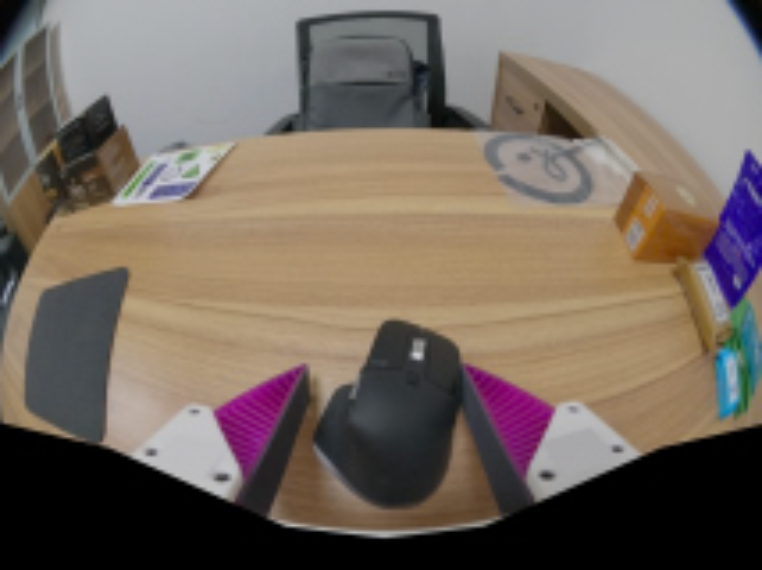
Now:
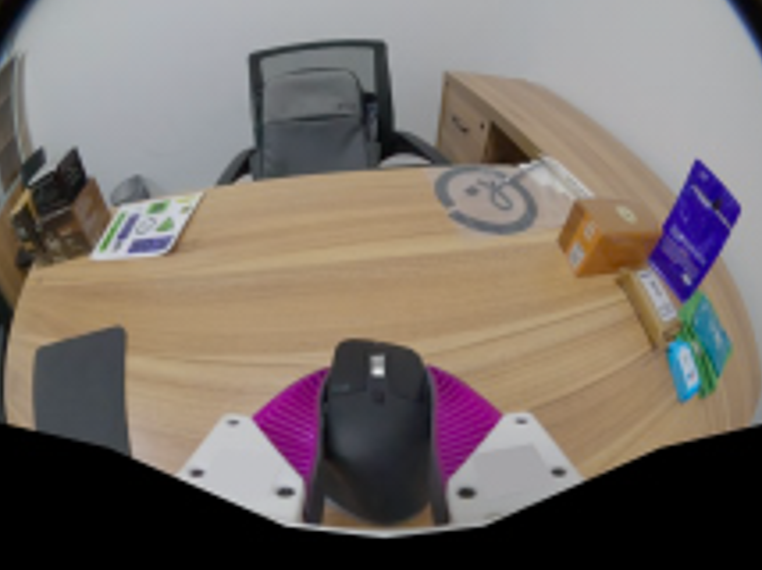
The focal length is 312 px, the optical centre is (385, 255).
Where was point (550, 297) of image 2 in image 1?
[605, 278]
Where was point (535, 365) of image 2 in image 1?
[585, 354]
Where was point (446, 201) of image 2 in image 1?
[496, 164]
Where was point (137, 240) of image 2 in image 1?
[160, 186]
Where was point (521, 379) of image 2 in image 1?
[567, 369]
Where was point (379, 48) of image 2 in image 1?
[432, 21]
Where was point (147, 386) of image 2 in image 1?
[137, 329]
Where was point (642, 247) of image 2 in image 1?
[698, 239]
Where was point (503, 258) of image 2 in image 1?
[556, 228]
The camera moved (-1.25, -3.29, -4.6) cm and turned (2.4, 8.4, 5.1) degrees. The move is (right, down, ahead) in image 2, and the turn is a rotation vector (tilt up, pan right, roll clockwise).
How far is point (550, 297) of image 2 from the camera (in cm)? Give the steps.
In image 1: (605, 278)
Lens distortion: too large to triangulate
Estimated depth: about 32.2 cm
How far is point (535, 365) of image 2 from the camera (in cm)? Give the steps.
In image 1: (585, 354)
Lens distortion: too large to triangulate
Estimated depth: about 26.5 cm
